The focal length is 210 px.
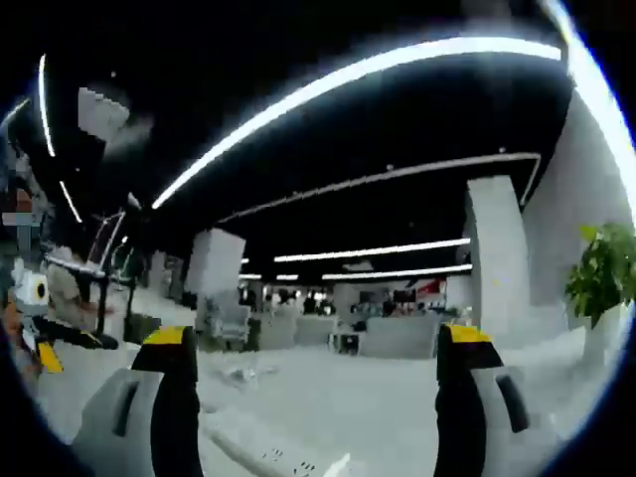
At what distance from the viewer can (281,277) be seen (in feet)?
15.840

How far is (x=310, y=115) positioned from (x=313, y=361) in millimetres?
2238

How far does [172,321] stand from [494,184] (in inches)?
151.93

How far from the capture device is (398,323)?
1065 mm

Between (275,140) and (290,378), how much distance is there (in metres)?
2.540

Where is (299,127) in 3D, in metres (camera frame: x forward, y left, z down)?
(2.194, 0.201, -1.275)

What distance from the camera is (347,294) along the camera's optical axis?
4351 mm

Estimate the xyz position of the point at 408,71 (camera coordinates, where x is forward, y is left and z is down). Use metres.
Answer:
(1.303, -0.822, -1.494)

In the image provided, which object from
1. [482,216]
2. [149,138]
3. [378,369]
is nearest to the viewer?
[378,369]

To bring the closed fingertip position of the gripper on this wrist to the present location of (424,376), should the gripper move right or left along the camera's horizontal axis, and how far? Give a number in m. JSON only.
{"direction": "right", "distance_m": 0.369}

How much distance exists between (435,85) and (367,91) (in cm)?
68.7

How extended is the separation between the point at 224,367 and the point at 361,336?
35.81 inches

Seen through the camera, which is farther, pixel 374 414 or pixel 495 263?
pixel 495 263

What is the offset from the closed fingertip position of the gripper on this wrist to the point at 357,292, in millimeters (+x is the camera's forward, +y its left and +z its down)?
(4177, -841, 1107)

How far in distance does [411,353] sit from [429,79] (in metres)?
2.169

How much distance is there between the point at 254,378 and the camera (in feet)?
1.573

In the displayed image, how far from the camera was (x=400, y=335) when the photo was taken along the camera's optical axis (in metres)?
1.021

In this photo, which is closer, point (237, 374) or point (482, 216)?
point (237, 374)

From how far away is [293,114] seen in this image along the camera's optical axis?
2.036m

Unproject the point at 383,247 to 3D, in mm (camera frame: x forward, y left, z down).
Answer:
(4253, -1381, 211)

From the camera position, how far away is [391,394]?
427mm

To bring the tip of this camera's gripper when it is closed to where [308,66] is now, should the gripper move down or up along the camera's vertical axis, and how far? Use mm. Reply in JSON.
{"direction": "up", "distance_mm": 1473}

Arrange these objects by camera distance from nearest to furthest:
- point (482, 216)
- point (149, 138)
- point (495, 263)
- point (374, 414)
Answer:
point (374, 414) < point (495, 263) < point (482, 216) < point (149, 138)

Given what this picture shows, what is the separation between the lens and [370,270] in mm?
4676

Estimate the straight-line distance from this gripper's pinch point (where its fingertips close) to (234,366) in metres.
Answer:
0.529

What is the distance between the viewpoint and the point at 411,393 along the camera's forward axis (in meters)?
0.415
